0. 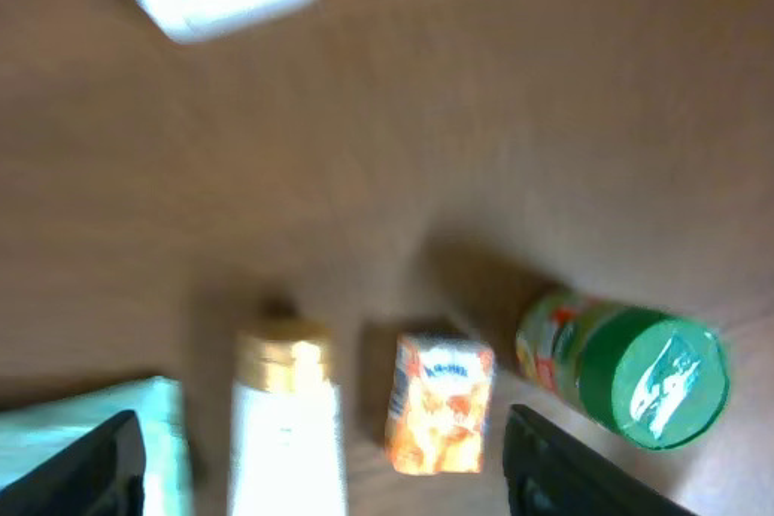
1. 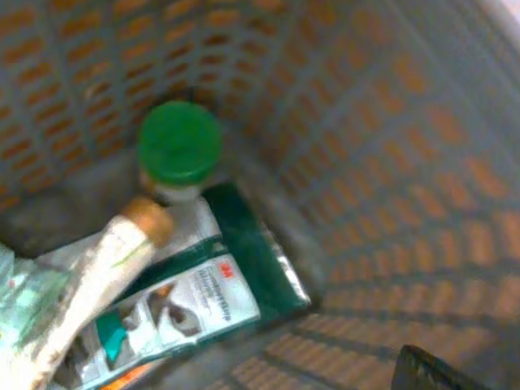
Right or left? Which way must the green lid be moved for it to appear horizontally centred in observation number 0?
left
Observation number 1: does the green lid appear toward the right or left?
left
